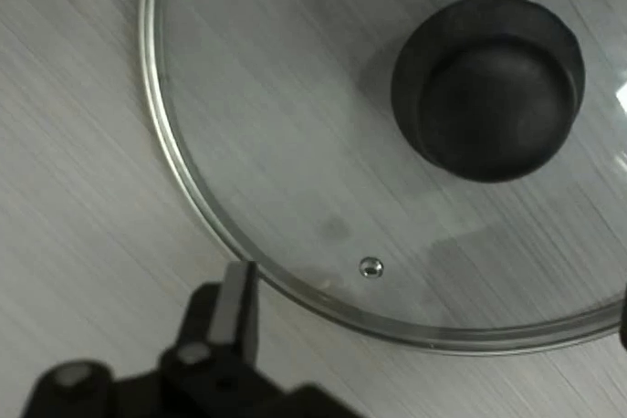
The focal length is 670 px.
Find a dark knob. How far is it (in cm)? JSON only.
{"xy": [487, 74], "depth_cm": 19.0}
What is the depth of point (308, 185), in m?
0.276
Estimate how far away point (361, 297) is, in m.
0.297
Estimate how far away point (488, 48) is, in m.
0.191
